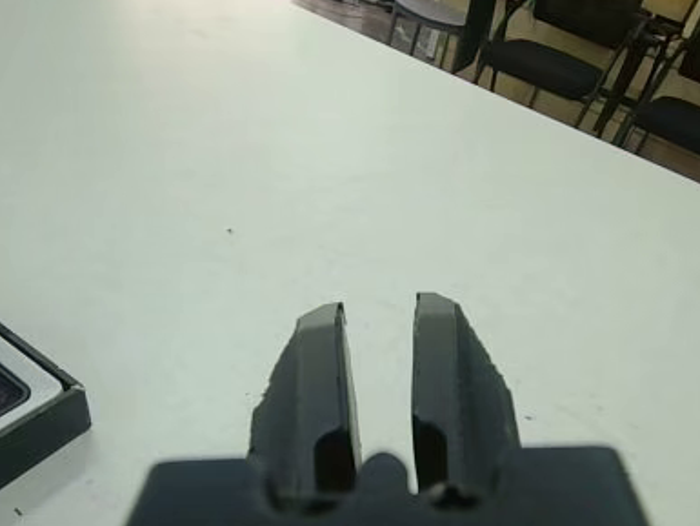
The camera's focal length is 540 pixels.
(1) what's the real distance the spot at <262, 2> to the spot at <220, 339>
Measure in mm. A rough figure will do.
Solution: Roughly 588 millimetres
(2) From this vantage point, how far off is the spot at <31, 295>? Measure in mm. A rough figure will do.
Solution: Roughly 236 millimetres
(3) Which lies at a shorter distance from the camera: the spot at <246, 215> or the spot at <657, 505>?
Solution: The spot at <657, 505>
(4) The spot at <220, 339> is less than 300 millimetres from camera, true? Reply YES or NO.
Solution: YES
